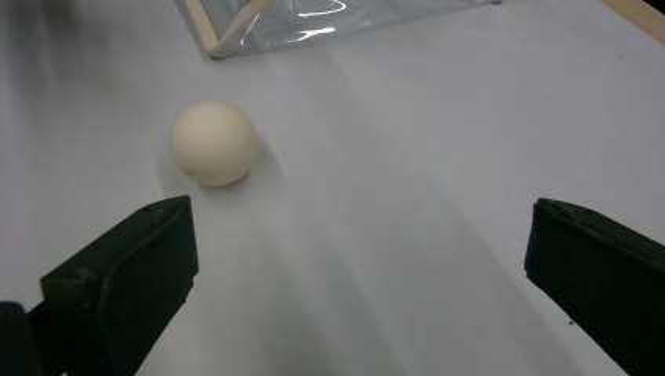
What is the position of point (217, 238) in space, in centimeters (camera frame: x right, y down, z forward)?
(-5.3, 2.4, 15.7)

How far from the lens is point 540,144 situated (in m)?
0.205

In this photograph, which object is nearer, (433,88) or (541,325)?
(541,325)

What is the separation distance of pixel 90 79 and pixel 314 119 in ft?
0.449

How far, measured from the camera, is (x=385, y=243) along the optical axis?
163 millimetres

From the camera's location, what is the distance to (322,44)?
238 mm

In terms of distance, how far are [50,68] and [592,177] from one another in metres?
0.327

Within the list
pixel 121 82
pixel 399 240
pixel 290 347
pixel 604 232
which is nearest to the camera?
pixel 604 232

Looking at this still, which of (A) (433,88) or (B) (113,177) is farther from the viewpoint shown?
(A) (433,88)

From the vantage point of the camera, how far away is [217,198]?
0.168 metres

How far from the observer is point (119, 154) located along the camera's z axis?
0.177 meters

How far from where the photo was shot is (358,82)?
0.725 feet

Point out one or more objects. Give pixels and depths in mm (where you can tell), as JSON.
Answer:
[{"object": "bag", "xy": [259, 24]}, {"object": "ball", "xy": [214, 143], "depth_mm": 144}]

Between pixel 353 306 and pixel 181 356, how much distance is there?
0.071 m

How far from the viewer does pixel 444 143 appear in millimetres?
200

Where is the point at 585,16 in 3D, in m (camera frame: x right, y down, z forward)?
(0.215, -0.145, 0.287)

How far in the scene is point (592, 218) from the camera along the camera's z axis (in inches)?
3.00

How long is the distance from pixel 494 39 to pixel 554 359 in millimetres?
221
